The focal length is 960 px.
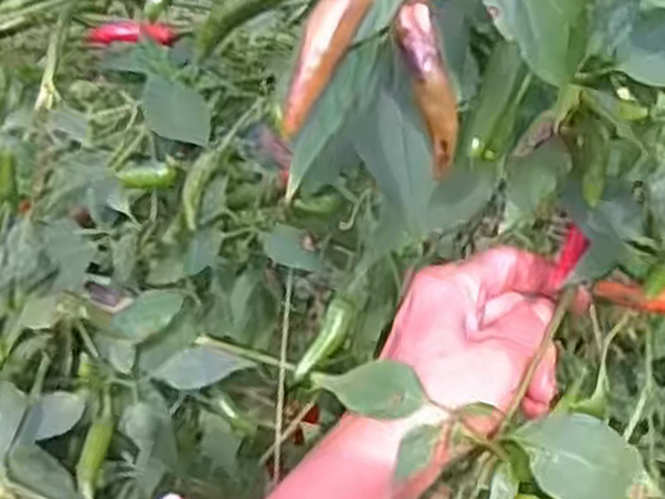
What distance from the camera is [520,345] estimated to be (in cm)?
39.2

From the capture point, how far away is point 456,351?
37.2 centimetres

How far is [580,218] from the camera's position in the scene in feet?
1.27

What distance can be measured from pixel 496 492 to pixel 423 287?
101 mm

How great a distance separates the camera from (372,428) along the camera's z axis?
0.36 m

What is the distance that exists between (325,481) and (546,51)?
0.655ft

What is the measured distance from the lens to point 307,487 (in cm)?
34.7

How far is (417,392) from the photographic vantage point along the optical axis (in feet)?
1.17

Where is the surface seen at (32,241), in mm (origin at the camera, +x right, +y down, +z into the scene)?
(-127, -4, 418)

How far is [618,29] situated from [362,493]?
184 mm

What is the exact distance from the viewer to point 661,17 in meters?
0.26

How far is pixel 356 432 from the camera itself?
357 mm

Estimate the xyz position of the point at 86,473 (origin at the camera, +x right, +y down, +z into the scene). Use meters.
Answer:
(-0.097, 0.088, 0.401)

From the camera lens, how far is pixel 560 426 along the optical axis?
13.36 inches

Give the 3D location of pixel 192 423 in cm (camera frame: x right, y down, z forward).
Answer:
(-6.6, 8.2, 47.9)
